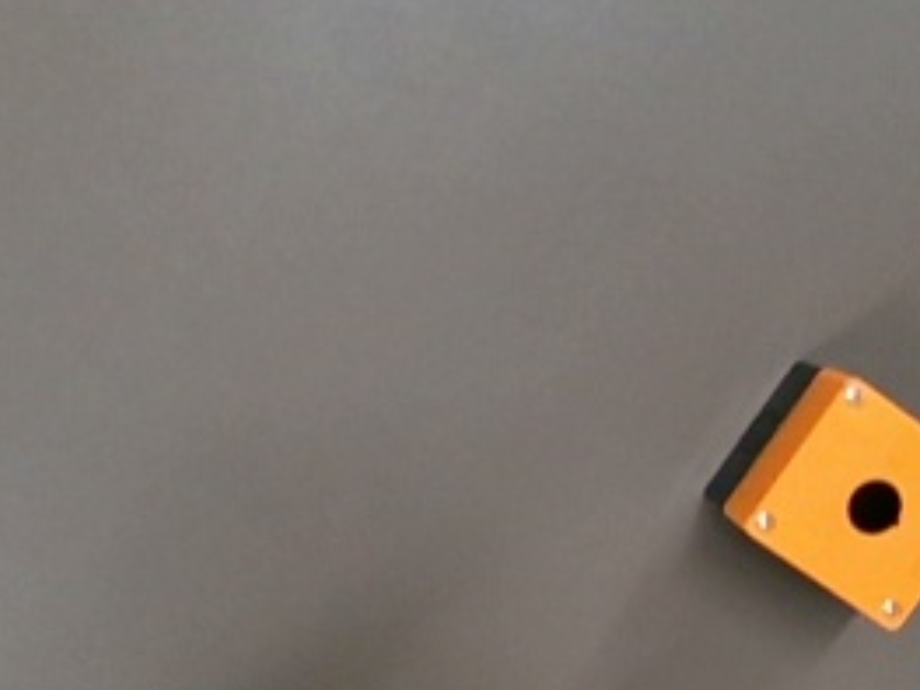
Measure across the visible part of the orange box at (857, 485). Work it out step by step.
True size ≈ 7.1 cm
Edges: (798, 568), (908, 414)
Size in the image = √((908 − 798)² + (568 − 414)²) = 189 px
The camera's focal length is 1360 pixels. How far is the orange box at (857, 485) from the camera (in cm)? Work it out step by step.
Distance from the camera = focal length × true size ÷ size in the image = 1360 × 7.1 ÷ 189 = 51.1 cm
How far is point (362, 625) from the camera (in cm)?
57.0
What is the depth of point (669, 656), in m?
0.59
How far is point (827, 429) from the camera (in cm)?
51.1
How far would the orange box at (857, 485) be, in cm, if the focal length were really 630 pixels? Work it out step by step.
Distance from the camera = focal length × true size ÷ size in the image = 630 × 7.1 ÷ 189 = 23.7 cm
